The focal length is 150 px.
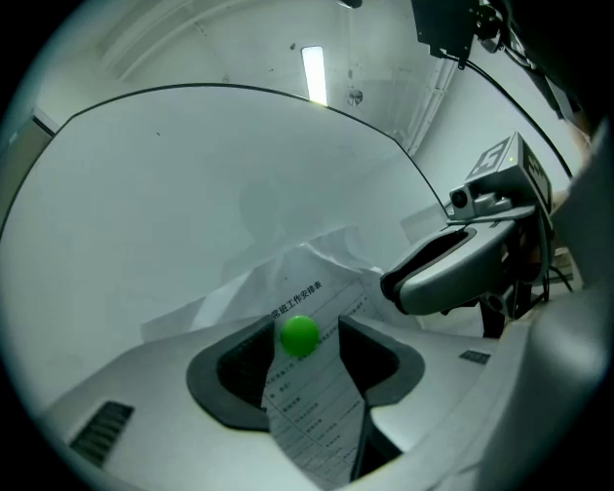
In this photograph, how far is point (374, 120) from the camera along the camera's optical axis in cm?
197.7

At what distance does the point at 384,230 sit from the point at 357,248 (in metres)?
0.071

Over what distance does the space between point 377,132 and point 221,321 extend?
2.227ft

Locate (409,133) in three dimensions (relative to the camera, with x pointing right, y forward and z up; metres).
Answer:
(1.655, 1.735, 1.800)

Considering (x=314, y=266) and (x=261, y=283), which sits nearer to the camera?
(x=261, y=283)

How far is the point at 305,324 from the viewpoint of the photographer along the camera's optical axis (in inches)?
3.85

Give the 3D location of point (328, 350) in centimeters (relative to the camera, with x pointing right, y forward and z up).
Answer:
(1.8, 10.4, -8.5)

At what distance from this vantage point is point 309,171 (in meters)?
0.182

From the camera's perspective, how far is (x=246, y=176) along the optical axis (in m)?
0.141

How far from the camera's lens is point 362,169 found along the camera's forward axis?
0.243 m

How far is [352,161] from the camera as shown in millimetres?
243

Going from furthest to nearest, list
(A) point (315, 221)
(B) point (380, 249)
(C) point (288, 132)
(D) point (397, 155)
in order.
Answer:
(D) point (397, 155)
(C) point (288, 132)
(B) point (380, 249)
(A) point (315, 221)

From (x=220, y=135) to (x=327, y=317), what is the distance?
9.60 inches

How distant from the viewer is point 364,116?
1.904 meters

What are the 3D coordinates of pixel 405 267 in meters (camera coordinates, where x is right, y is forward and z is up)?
(0.080, 0.106, -0.018)

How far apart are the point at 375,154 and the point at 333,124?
0.416 ft

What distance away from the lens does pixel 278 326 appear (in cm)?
9.9

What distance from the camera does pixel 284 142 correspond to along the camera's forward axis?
0.189 meters

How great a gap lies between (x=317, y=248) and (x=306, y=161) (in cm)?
13.3

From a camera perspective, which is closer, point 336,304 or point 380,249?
point 336,304

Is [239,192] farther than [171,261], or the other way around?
[239,192]

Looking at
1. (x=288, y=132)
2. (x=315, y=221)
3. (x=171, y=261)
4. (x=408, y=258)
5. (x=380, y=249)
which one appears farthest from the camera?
(x=288, y=132)
